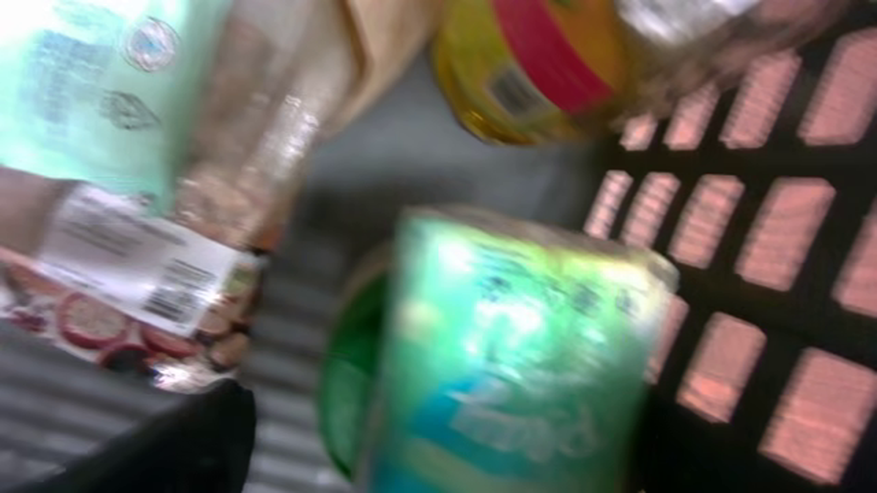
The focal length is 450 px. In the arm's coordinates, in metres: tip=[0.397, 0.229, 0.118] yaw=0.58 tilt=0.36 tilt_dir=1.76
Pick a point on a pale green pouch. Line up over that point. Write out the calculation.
Pale green pouch: pixel (107, 59)
Spot straight below the gripper: (435, 404)
Offset right in the image ≈ -0.076 m
Offset up in the image ≈ 0.076 m
Image right, in the arm's axes = (cos(yaw), sin(yaw)) = (cos(0.58), sin(0.58)) = (0.836, 0.548)
Image up, in the arm's axes = (-sin(yaw), cos(yaw)) = (-0.548, 0.836)
Move = offset right × image right + offset up × image up = -0.076 × (0.836, 0.548) + 0.076 × (-0.548, 0.836) = (-0.105, 0.022) m
New position = tip + move = (0.397, 0.229) + (-0.105, 0.022) = (0.292, 0.251) m
Length of the move = √((-0.105)² + 0.022²) = 0.107 m
Lined up already (within 0.02 m)? 0.107 ≥ 0.02, so no
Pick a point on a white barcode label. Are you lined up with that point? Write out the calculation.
White barcode label: pixel (117, 254)
Spot straight below the gripper: (435, 404)
Offset right in the image ≈ -0.089 m
Offset up in the image ≈ 0.026 m
Image right, in the arm's axes = (cos(yaw), sin(yaw)) = (cos(0.58), sin(0.58)) = (0.836, 0.548)
Image up, in the arm's axes = (-sin(yaw), cos(yaw)) = (-0.548, 0.836)
Move = offset right × image right + offset up × image up = -0.089 × (0.836, 0.548) + 0.026 × (-0.548, 0.836) = (-0.089, -0.027) m
New position = tip + move = (0.397, 0.229) + (-0.089, -0.027) = (0.308, 0.202) m
Length of the move = √((-0.089)² + (-0.027)²) = 0.093 m
Lined up (within 0.02 m)? 0.093 ≥ 0.02, so no
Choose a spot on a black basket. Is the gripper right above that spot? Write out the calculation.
Black basket: pixel (762, 426)
Spot straight below the gripper: (435, 404)
Offset right in the image ≈ 0.067 m
Offset up in the image ≈ -0.003 m
Image right, in the arm's axes = (cos(yaw), sin(yaw)) = (cos(0.58), sin(0.58)) = (0.836, 0.548)
Image up, in the arm's axes = (-sin(yaw), cos(yaw)) = (-0.548, 0.836)
Move = offset right × image right + offset up × image up = 0.067 × (0.836, 0.548) + (-0.003) × (-0.548, 0.836) = (0.058, 0.034) m
New position = tip + move = (0.397, 0.229) + (0.058, 0.034) = (0.455, 0.263) m
Length of the move = √(0.058² + 0.034²) = 0.067 m
Lined up (within 0.02 m)? 0.067 ≥ 0.02, so no
